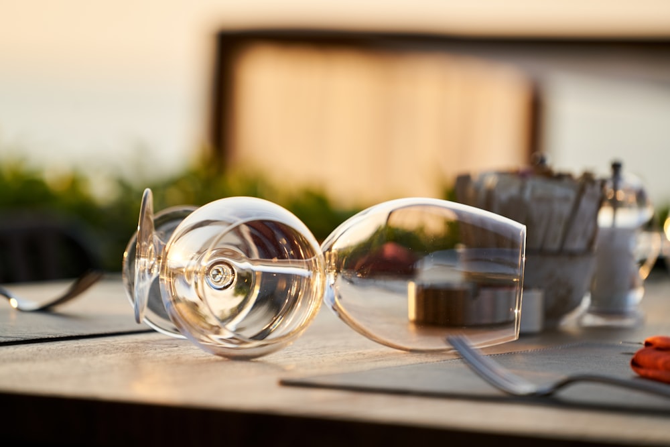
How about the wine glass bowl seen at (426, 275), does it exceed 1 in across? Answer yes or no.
Yes

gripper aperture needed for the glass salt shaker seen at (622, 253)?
Somewhere near 1.8 in.

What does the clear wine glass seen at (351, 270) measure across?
I'd say 3.0 in.

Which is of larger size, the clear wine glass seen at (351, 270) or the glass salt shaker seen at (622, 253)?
The clear wine glass, in real size.

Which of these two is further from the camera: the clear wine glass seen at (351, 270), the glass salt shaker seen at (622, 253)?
Farther: the glass salt shaker

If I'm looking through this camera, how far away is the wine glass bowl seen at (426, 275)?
Depth: 28.2 in.

